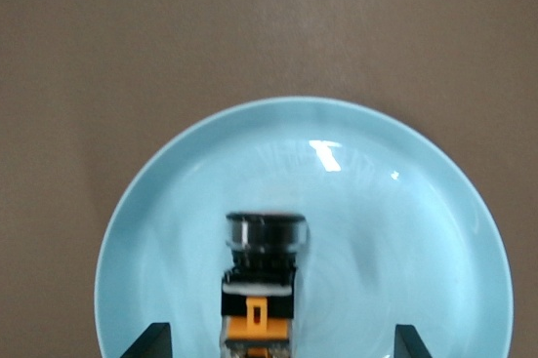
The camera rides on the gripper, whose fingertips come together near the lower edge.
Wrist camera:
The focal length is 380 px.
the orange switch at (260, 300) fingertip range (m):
0.028
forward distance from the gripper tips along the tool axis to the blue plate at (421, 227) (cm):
1.7
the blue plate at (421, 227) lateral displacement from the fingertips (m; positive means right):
+0.064
